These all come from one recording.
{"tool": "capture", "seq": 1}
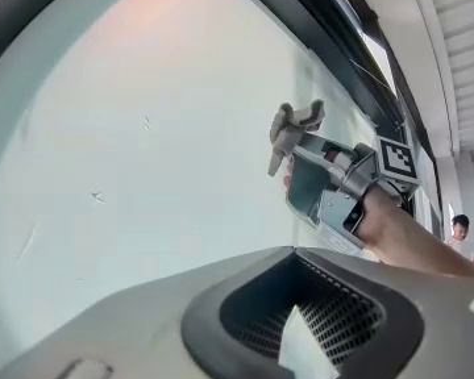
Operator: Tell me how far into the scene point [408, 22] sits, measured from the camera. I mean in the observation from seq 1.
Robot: Point [408, 22] lies at roughly 0.675 m from the camera.
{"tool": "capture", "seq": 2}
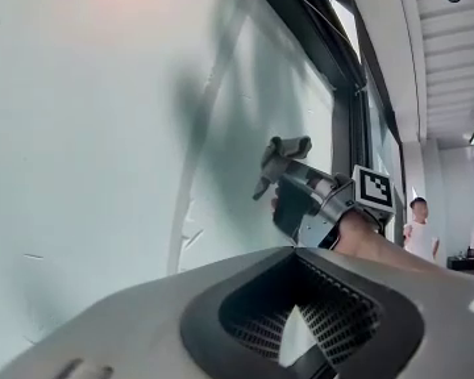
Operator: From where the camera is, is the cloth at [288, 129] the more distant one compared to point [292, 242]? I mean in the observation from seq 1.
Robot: No.
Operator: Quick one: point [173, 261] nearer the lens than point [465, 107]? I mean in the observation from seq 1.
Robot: Yes.
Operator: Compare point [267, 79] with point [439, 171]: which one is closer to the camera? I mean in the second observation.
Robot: Looking at point [267, 79] and point [439, 171], what sits nearer the lens is point [267, 79].
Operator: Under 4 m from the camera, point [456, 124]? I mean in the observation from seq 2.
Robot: Yes.
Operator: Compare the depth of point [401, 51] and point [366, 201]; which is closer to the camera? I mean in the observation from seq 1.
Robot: Between point [401, 51] and point [366, 201], the one that comes first in depth is point [366, 201].
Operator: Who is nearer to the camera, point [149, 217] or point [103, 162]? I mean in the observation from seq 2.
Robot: Depth-wise, of point [149, 217] and point [103, 162], the nearer is point [103, 162].
